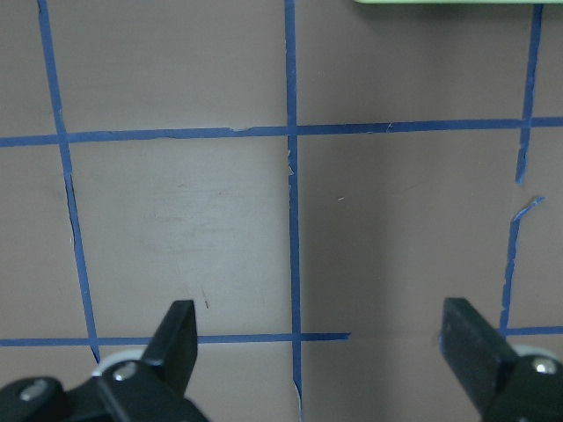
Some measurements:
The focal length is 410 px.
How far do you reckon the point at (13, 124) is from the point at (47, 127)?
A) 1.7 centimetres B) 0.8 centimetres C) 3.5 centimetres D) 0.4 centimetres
C
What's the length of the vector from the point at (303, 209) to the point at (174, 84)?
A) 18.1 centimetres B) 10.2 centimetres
A
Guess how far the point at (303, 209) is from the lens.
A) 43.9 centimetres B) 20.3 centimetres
A
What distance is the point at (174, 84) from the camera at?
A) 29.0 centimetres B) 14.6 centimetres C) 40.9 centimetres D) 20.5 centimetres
C
